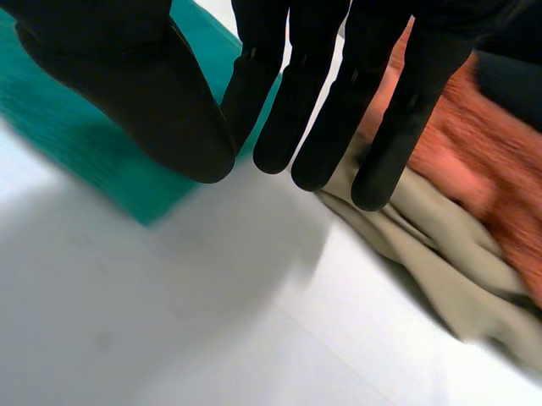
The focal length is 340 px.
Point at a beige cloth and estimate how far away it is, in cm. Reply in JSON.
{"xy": [422, 230], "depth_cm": 17.6}
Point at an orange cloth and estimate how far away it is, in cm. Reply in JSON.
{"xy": [477, 152], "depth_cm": 16.6}
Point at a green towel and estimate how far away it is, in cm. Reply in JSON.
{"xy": [61, 124], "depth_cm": 13.0}
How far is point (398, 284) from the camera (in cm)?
19.5
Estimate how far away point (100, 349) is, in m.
0.093
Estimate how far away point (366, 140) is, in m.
0.185
